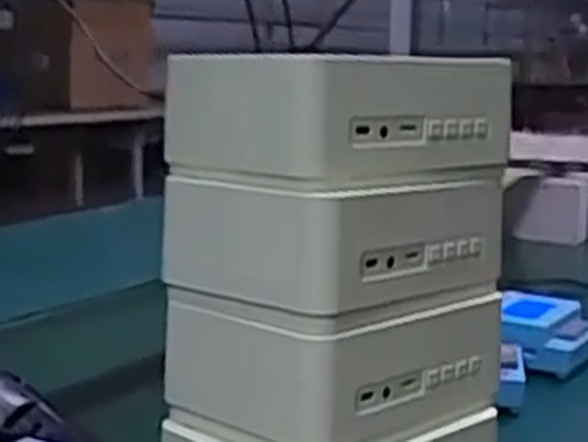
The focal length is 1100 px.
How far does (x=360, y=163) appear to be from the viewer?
18.08 inches

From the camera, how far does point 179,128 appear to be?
494 mm

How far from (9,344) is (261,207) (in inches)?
29.67

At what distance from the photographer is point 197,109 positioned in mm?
485

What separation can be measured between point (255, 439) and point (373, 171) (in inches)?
4.97

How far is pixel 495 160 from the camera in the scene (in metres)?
0.522

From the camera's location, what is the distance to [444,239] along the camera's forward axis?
19.61 inches

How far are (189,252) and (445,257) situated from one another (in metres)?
0.116

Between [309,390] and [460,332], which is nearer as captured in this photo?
[309,390]

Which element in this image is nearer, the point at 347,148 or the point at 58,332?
the point at 347,148

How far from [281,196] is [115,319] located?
0.750 m

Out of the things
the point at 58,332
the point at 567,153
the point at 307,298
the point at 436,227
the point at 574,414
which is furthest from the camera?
the point at 567,153

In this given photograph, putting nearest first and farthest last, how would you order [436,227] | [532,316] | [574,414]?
1. [436,227]
2. [574,414]
3. [532,316]

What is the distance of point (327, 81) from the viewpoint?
44.6cm

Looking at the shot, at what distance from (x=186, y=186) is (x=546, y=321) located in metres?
0.556

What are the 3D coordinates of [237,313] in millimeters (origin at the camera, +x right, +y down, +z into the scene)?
(-24, 40, 474)

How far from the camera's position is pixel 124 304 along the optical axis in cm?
117.4

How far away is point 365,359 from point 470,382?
0.079 meters

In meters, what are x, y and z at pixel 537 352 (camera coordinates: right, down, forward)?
(0.210, 0.113, 0.936)

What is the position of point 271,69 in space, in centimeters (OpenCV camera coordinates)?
(-0.9, -6.1, 44.7)

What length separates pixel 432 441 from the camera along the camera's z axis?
0.496 meters

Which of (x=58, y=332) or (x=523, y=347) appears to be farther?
(x=58, y=332)

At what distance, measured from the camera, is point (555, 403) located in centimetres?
86.9
